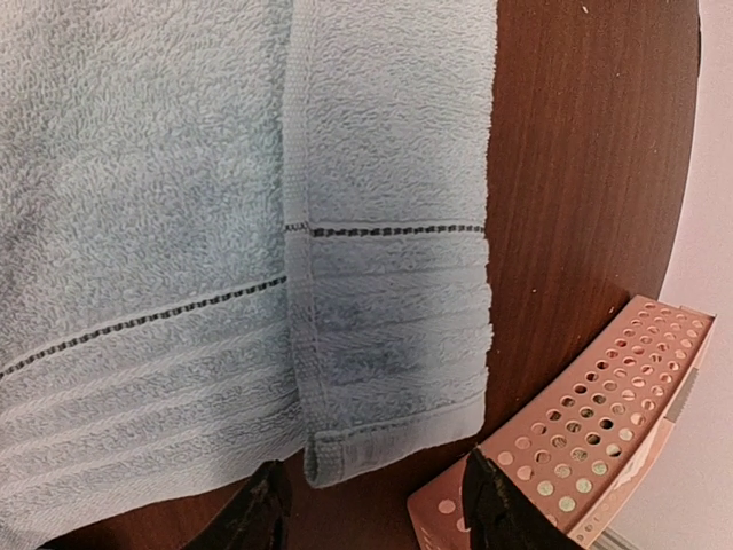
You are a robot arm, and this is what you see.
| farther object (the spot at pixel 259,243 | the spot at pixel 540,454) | spot at pixel 540,454 |
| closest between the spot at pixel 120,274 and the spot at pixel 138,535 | spot at pixel 120,274 |
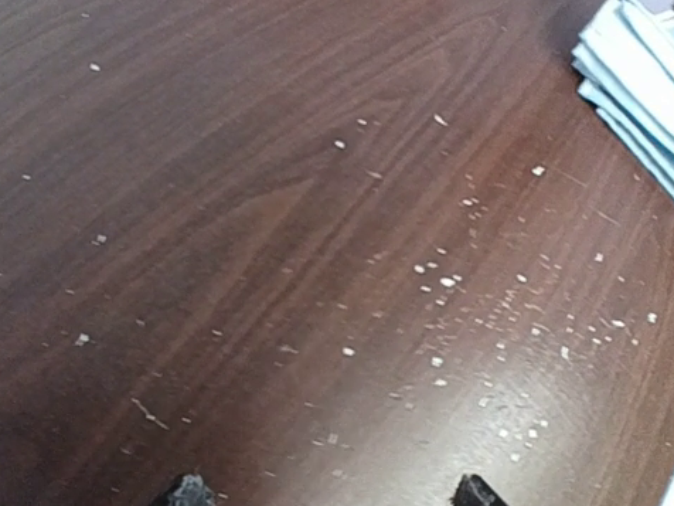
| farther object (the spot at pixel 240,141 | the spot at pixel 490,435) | spot at pixel 240,141 |
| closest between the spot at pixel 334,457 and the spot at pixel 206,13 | spot at pixel 334,457 |
